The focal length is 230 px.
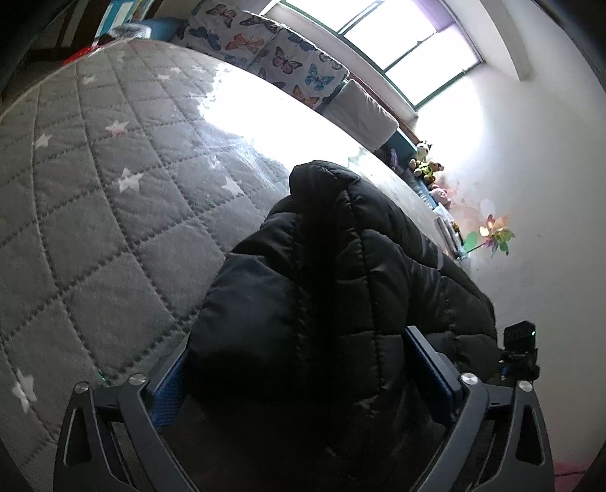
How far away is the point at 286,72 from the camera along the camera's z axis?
1.284 metres

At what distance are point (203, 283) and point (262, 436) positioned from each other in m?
0.098

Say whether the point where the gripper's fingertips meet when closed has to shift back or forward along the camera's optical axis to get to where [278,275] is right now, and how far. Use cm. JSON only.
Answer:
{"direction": "back", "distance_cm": 2.2}

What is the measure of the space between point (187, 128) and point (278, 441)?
0.275m

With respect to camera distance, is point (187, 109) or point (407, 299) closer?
point (407, 299)

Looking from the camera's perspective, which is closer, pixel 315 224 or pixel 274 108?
pixel 315 224

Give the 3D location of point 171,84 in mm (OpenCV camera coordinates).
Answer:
(-175, -238, 210)

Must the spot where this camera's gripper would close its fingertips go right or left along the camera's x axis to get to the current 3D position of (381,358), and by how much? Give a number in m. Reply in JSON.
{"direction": "right", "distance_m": 0.032}

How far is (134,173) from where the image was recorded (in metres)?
0.135

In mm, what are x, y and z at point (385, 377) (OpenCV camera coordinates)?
(33, 46, 79)

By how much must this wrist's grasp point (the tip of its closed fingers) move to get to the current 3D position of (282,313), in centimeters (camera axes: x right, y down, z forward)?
(-0.8, -1.2, -3.1)

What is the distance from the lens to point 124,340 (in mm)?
91

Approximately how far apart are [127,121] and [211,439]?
260mm

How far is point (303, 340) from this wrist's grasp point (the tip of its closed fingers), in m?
0.033

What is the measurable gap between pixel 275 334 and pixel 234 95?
14.51 inches

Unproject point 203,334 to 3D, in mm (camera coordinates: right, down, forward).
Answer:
(-41, 32, 90)

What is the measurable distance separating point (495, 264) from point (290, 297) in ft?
7.263

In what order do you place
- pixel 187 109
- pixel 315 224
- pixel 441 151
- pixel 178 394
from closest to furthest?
1. pixel 178 394
2. pixel 315 224
3. pixel 187 109
4. pixel 441 151

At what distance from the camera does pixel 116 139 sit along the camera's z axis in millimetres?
131

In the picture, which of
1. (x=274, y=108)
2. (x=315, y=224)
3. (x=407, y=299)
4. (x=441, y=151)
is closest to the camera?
(x=407, y=299)

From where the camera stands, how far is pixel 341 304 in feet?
0.316

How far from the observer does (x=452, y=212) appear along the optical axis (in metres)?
2.011

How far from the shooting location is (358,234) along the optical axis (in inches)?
4.08

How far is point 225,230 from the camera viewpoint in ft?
0.556

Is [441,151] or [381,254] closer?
[381,254]

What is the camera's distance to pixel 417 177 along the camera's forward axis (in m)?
2.193

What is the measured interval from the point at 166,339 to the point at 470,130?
3.172m
